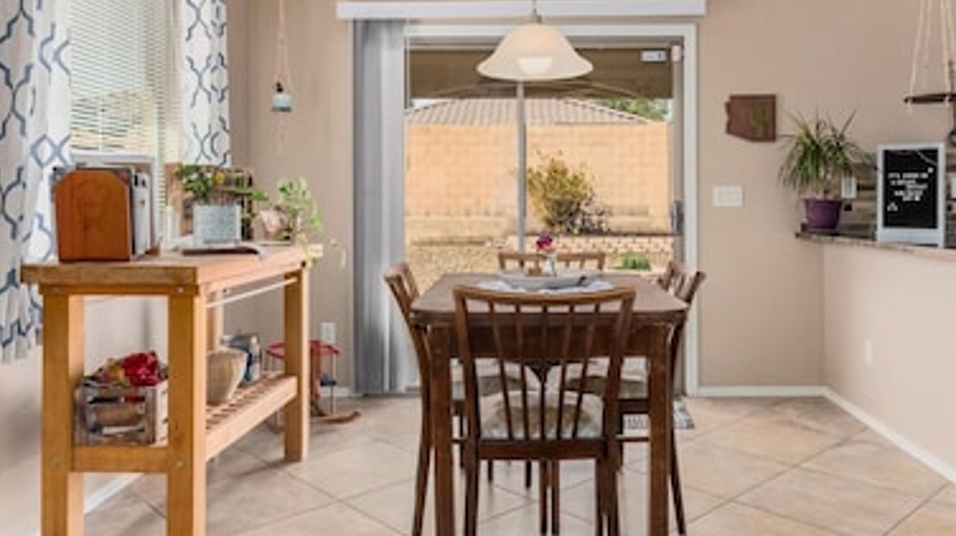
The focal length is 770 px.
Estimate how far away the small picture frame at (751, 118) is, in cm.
418.8
